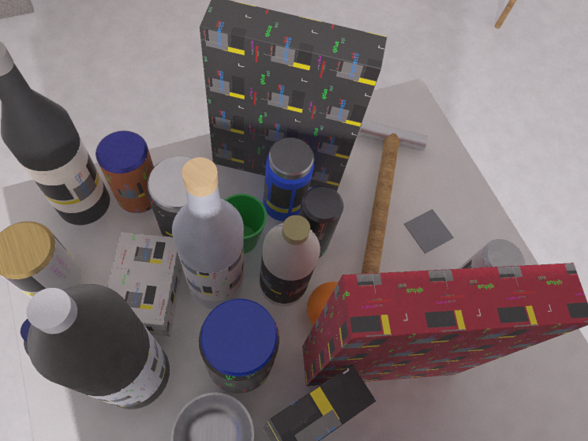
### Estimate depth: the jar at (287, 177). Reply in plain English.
Looks like 621 mm.

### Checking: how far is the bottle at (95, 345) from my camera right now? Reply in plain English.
The depth is 381 mm.

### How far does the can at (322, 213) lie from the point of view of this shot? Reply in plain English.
Close to 597 mm.

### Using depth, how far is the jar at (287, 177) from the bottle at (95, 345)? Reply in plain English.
Looks like 321 mm.

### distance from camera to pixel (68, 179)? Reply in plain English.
Maybe 598 mm.

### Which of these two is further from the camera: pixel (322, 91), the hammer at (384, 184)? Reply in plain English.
The more distant is the hammer at (384, 184).

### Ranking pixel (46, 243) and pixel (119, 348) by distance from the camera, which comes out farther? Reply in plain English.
pixel (46, 243)

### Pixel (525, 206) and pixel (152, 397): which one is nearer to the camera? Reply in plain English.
Pixel (152, 397), it seems.

